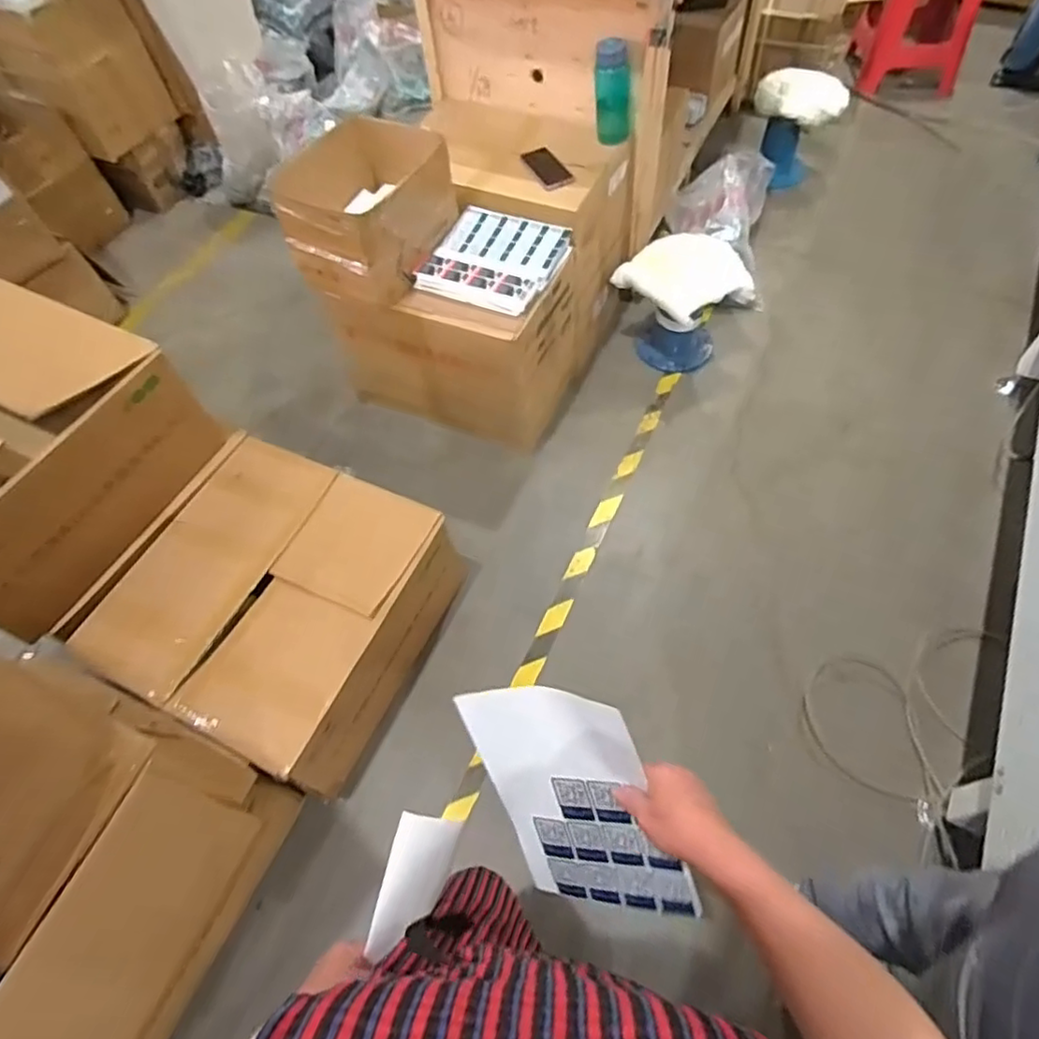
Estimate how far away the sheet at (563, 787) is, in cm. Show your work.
Opposite edges: (455, 699), (699, 916)
True size ≈ 31.2 cm
Size in pixels = sqrt((699 - 455)^2 + (916 - 699)^2) = 327 px
Focal length ≈ 630 px
Distance = focal length * true size / size in pixels = 630 * 31.2 / 327 = 60.1 cm
